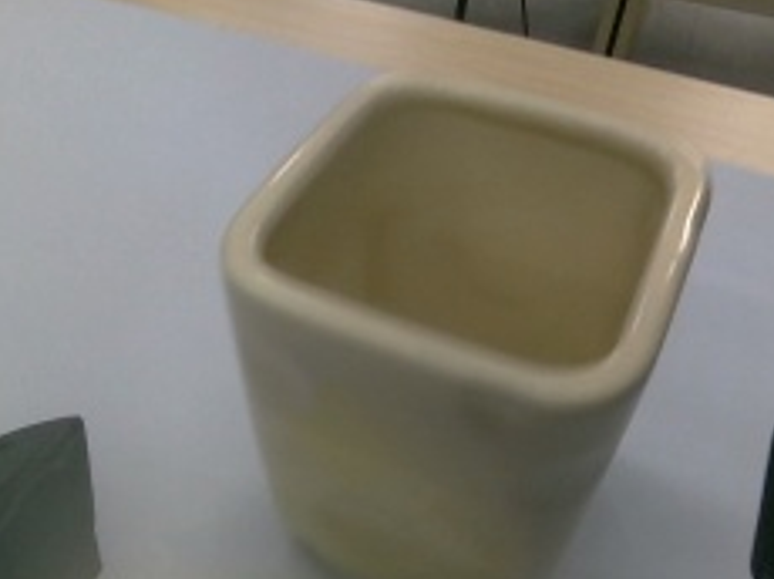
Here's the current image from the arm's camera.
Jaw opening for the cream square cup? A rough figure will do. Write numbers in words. eight centimetres
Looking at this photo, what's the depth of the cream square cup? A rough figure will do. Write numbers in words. twenty centimetres
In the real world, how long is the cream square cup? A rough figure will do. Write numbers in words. thirteen centimetres
